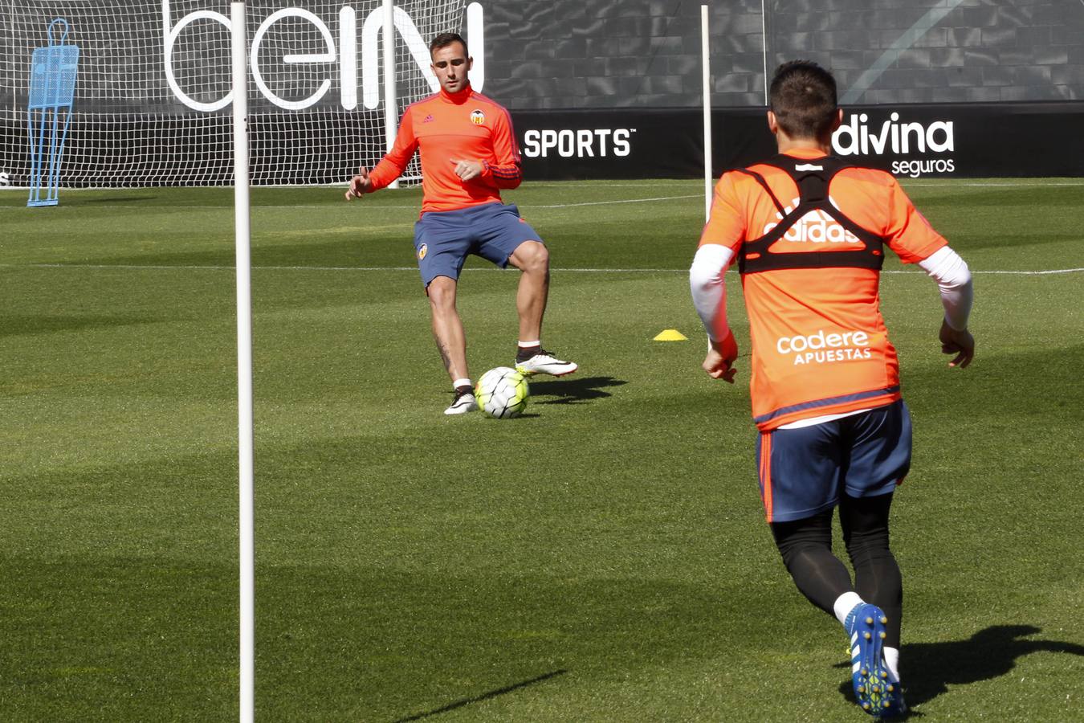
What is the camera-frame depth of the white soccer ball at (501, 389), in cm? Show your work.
Opposite edges: (474, 392), (529, 392)
True size across the line of sight ≈ 26.1 cm
Size in pixels = 529 − 474 = 55 px
Focal length ≈ 3850 px
Distance from the camera = focal length × true size / size in pixels = 3850 × 26.1 / 55 = 1827.0 cm
